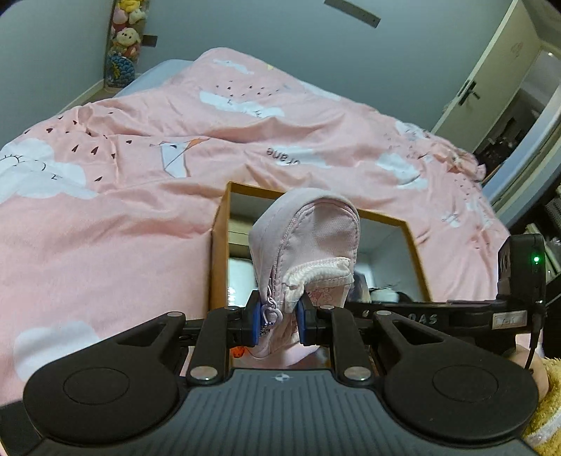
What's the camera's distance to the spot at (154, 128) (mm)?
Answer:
About 411mm from the camera.
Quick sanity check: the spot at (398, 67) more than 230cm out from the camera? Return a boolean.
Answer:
False
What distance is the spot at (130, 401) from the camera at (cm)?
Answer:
4.4cm or so.
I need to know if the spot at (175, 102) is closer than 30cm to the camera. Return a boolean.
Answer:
False
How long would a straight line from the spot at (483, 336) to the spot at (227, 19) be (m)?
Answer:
Straight line: 2.002m.
